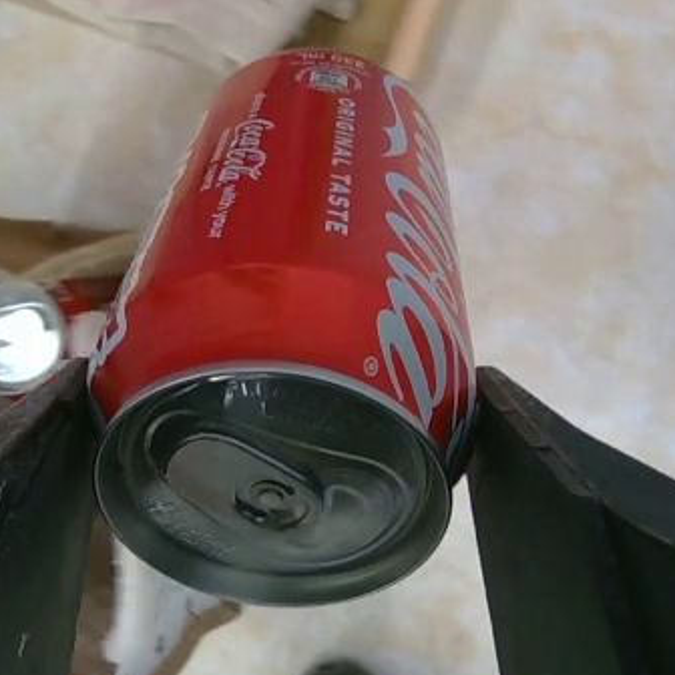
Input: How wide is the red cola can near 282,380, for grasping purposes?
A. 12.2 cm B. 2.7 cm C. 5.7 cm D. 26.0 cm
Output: C
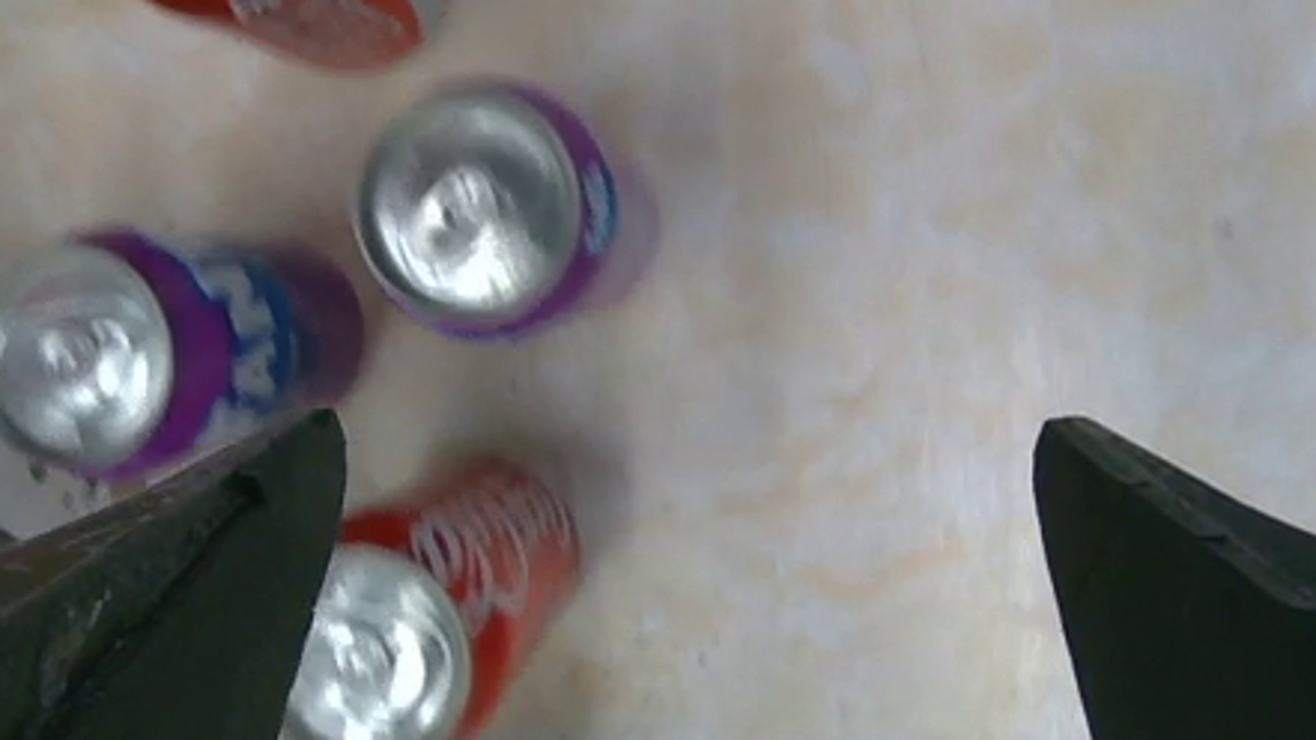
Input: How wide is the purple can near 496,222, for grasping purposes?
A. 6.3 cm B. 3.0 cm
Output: A
